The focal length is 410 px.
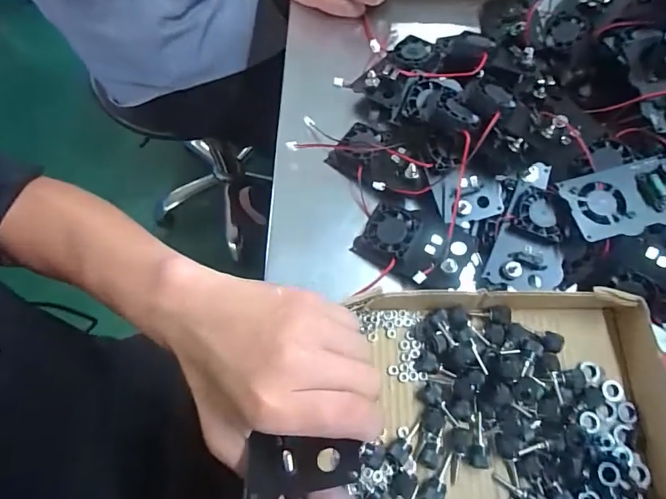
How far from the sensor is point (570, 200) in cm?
30.5

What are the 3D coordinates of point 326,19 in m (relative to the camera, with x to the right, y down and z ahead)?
(-0.005, -0.252, 0.453)

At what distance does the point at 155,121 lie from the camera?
2.337ft

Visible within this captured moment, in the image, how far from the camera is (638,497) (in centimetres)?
26.4

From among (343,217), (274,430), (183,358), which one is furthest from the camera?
(343,217)

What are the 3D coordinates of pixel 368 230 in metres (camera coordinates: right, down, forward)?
(0.030, -0.016, 0.342)

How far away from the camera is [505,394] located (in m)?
0.28

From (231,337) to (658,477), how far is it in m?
0.30

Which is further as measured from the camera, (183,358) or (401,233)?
(401,233)

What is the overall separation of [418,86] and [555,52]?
15.7 cm

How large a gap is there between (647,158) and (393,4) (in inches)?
12.29

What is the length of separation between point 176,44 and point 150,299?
18.19 inches

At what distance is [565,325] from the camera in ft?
1.04

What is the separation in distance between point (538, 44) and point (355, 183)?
0.777ft

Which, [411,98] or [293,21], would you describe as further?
[293,21]

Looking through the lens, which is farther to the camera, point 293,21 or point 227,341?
point 293,21

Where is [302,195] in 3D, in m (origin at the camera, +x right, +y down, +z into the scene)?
(-0.027, -0.050, 0.383)

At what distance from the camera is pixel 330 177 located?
38.1 cm

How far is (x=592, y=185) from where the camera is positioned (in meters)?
0.31

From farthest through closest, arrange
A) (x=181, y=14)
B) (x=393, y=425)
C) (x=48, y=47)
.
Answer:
1. (x=48, y=47)
2. (x=181, y=14)
3. (x=393, y=425)

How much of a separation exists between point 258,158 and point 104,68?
0.55 meters

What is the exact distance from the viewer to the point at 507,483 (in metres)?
0.28

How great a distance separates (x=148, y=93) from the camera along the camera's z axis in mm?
622
